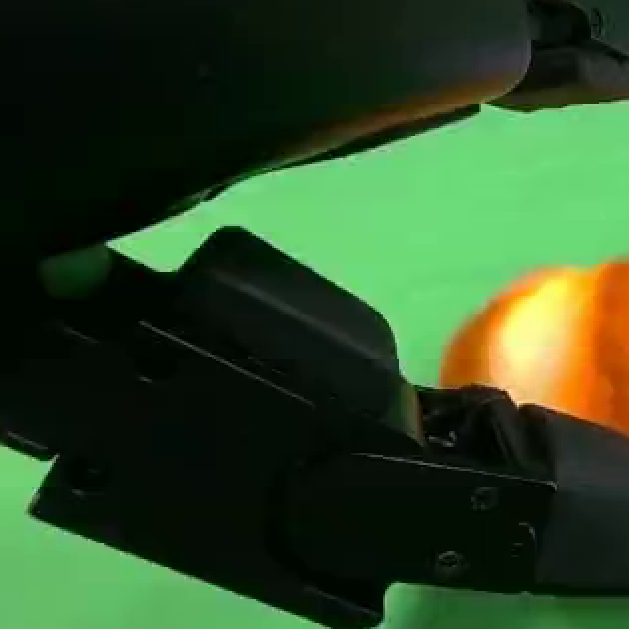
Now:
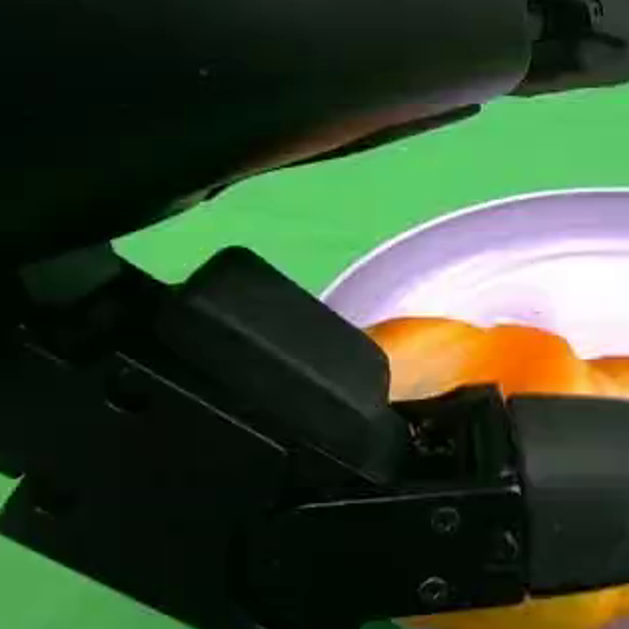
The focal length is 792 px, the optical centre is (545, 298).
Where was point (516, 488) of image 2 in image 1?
on the gripper
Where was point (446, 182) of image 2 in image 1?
out of view
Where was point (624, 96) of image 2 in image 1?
out of view
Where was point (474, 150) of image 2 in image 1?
out of view
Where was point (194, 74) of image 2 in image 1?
on the gripper
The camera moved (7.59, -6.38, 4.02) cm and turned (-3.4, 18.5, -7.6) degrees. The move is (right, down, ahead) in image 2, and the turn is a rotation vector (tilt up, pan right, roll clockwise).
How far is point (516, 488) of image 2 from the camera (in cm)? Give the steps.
Same point in image 1: it moves with the camera, so can't triangulate
Estimated depth ≈ 9.7 cm
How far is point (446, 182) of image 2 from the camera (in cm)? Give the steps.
Same point in image 1: out of view, so can't triangulate
Estimated depth ≈ 36.2 cm
